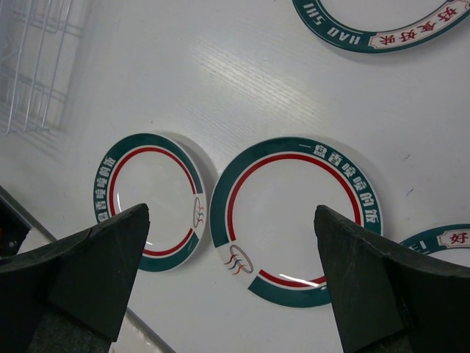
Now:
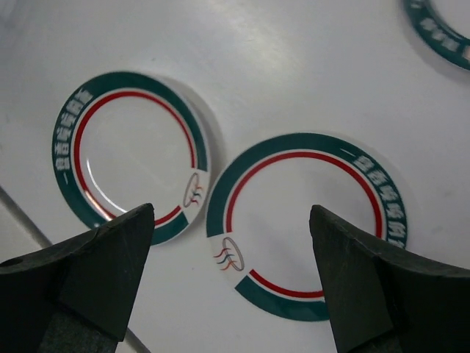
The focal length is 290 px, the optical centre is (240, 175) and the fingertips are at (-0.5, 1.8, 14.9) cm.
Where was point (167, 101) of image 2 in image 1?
[165, 148]
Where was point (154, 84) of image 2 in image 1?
[153, 138]
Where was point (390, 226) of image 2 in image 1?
[367, 214]
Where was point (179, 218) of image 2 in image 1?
[193, 237]
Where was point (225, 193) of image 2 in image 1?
[221, 206]
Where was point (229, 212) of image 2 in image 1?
[229, 222]
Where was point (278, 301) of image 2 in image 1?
[290, 293]
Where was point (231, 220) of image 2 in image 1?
[233, 229]
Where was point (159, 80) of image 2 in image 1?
[157, 134]
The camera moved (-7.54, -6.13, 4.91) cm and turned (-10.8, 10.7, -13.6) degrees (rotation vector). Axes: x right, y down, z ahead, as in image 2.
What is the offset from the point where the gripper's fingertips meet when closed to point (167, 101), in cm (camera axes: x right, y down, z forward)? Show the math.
Match in image 1: (165, 148)
Lens distortion: small
Corrected for the turn = (165, 148) rotated by (10.8, -10.7, 13.6) degrees = (116, 62)
Disparity in x = 116 - 167 = -51 px
Pixels from centre = 116 - 240 = -124 px
Depth = (focal length · move right - pixels from centre · move ahead) / disparity = (290 · (-7.54) - (-124) · 4.91) / (-51) = (-2186.6 - (-608.84)) / (-51) = -1577.76 / (-51) = 30.9 cm
Right of the camera = (x - centre x) · depth / focal length = (167 - 240) · 30.9 / 290 = -7.8 cm
Down from the camera = (y - centre y) · depth / focal length = (101 - 175) · 30.9 / 290 = -7.9 cm
From the fingertips = (right, down, depth) - fingertips = (-7.8, -7.9, 30.9) - (-0.5, 1.8, 14.9) = (-7.3, -9.7, 16.0) cm
Between the fingers? no
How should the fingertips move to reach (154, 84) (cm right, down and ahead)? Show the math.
Match in image 1: (153, 138)
Lens distortion: small
Corrected for the turn = (153, 138) rotated by (10.8, -10.7, 13.6) degrees = (104, 46)
Disparity in x = 104 - 154 = -50 px
Pixels from centre = 104 - 240 = -136 px
Depth = (focal length · move right - pixels from centre · move ahead) / disparity = (290 · (-7.54) - (-136) · 4.91) / (-50) = (-2186.6 - (-667.76)) / (-50) = -1518.84 / (-50) = 30.4 cm
Right of the camera = (x - centre x) · depth / focal length = (154 - 240) · 30.4 / 290 = -9.0 cm
Down from the camera = (y - centre y) · depth / focal length = (84 - 175) · 30.4 / 290 = -9.5 cm
From the fingertips = (right, down, depth) - fingertips = (-9.0, -9.5, 30.4) - (-0.5, 1.8, 14.9) = (-8.5, -11.3, 15.5) cm
Between the fingers? no
